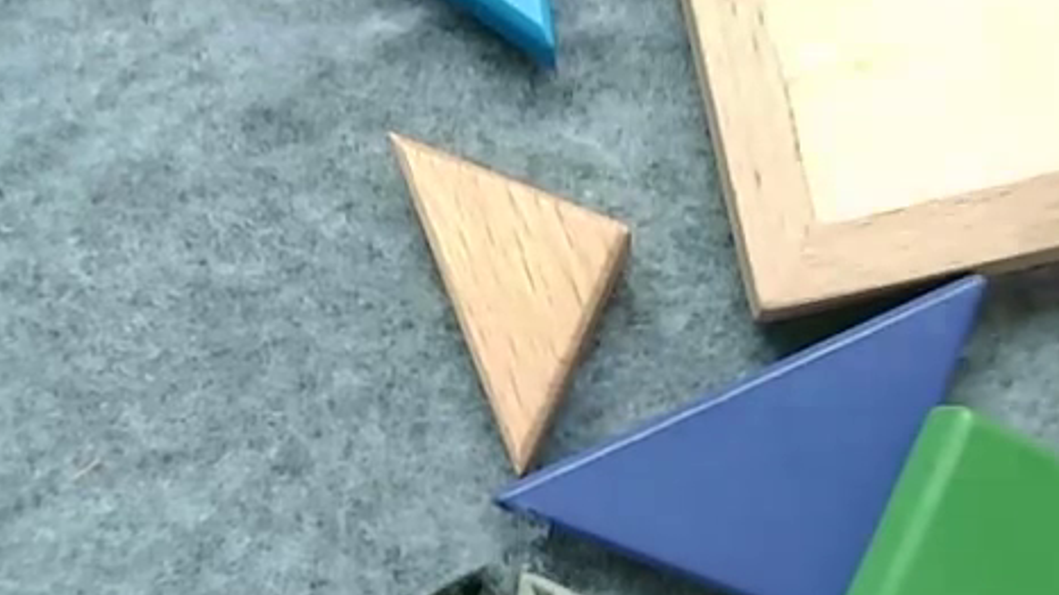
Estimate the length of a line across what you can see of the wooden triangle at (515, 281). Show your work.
Real span: about 2.4 cm
Opposite edges: (452, 306), (628, 238)
Apparent span = sqrt((628 - 452)^2 + (306 - 238)^2) = 189 px
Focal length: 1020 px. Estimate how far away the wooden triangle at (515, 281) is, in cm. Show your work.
Distance from the camera = focal length * real span / apparent span = 1020 * 2.4 / 189 = 13.0 cm
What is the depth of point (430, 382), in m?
0.140
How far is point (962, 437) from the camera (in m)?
0.118
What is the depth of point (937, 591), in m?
0.117
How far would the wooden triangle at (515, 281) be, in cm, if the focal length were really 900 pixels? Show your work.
Distance from the camera = focal length * real span / apparent span = 900 * 2.4 / 189 = 11.4 cm
